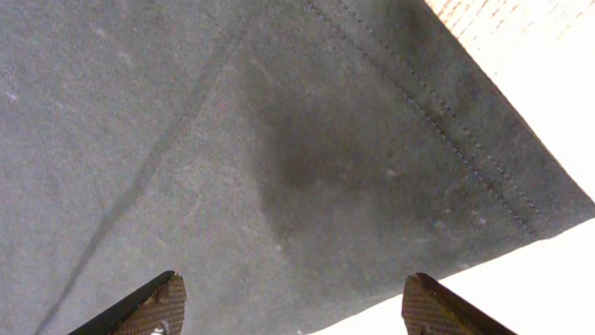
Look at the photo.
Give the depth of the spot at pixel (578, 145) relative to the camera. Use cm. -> Roughly 11.3cm from the viewpoint.
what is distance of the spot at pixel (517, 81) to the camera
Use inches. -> The camera is 4.2in from the spot at pixel (517, 81).
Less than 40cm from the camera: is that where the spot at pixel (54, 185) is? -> yes
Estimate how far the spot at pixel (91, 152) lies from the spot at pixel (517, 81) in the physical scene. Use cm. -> Straight line: 18.4cm.
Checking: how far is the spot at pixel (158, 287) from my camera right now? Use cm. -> The camera is 7.8cm from the spot at pixel (158, 287).
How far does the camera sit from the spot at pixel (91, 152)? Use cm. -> Roughly 16.2cm from the viewpoint.
